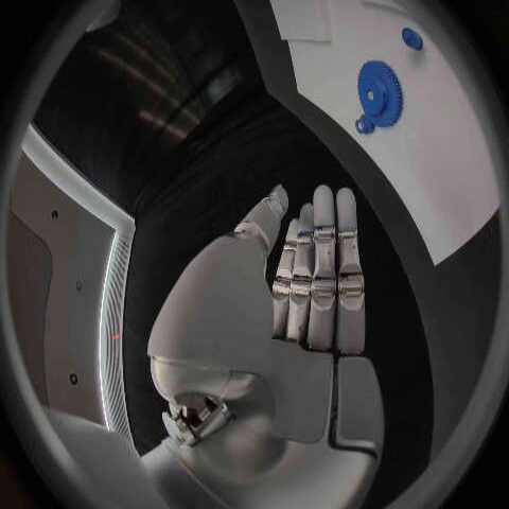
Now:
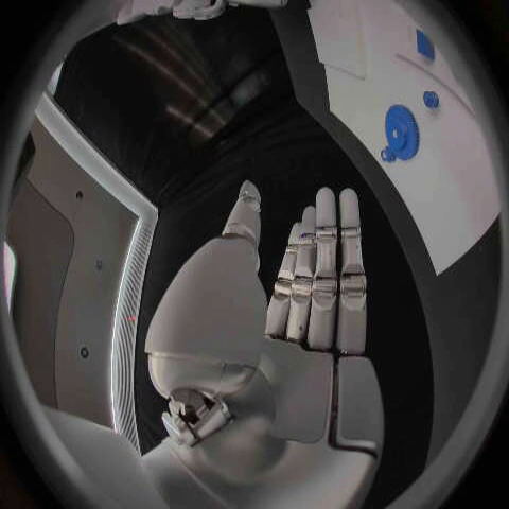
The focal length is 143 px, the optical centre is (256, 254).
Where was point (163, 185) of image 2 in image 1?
[139, 193]
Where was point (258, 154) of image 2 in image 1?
[232, 151]
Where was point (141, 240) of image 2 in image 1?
[119, 253]
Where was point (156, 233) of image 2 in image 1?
[134, 245]
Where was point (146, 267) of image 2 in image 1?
[127, 281]
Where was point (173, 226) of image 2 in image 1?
[150, 235]
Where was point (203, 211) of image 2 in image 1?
[179, 216]
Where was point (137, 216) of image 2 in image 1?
[113, 229]
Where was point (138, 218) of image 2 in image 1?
[114, 231]
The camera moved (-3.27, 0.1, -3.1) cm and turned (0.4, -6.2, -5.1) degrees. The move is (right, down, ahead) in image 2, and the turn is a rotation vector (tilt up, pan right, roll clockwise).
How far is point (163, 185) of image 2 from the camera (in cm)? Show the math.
In image 1: (139, 193)
Lens distortion: too large to triangulate
Depth ≈ 134.4 cm
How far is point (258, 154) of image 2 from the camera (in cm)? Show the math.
In image 1: (232, 151)
Lens distortion: too large to triangulate
Depth ≈ 103.1 cm
